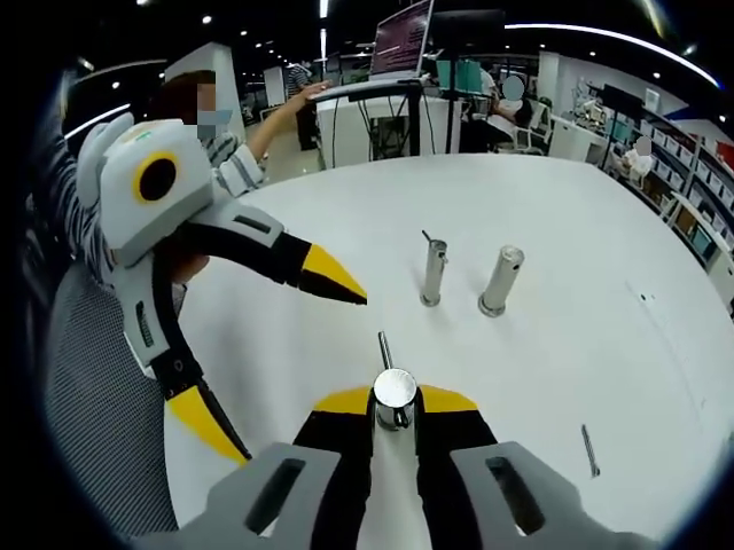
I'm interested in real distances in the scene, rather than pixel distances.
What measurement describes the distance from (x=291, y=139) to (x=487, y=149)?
3.561m

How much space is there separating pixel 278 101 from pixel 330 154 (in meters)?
3.750

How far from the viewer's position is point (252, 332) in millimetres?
200

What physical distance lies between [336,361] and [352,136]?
5.965 feet

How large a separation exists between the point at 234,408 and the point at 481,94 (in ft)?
6.109

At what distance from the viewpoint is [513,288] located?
0.220 m

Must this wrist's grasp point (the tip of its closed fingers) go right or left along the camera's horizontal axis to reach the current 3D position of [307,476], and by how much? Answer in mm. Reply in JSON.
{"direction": "left", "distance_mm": 23}

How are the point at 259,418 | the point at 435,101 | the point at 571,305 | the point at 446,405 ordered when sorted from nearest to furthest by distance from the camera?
the point at 446,405
the point at 259,418
the point at 571,305
the point at 435,101

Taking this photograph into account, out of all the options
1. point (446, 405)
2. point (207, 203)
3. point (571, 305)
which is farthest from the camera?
point (571, 305)

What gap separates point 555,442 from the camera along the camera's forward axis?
11.4 cm

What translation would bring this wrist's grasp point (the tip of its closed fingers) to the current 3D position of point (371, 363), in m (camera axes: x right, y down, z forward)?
(-0.012, 0.003, 0.053)

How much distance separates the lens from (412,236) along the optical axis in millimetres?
282

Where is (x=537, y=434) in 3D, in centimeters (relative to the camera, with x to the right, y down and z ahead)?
(11.4, 11.4, 12.3)

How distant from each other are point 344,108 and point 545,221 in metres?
1.708

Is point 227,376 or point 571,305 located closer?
point 227,376

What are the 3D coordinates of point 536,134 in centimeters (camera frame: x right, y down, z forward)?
(201.7, -190.7, 226.4)

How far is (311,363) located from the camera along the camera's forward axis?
179mm

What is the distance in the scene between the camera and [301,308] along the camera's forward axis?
8.56 inches

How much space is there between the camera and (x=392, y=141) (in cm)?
198.7

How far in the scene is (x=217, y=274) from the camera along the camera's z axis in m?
0.260

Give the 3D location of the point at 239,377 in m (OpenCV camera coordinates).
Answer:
(-0.122, 0.083, 0.169)

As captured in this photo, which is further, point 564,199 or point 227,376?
point 564,199

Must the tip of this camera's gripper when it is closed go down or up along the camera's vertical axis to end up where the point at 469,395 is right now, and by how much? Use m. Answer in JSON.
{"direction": "down", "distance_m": 0.023}

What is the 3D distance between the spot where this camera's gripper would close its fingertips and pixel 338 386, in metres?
0.057

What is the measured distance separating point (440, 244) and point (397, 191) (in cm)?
22.2

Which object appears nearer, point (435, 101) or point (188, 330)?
point (188, 330)

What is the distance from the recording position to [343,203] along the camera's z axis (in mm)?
347
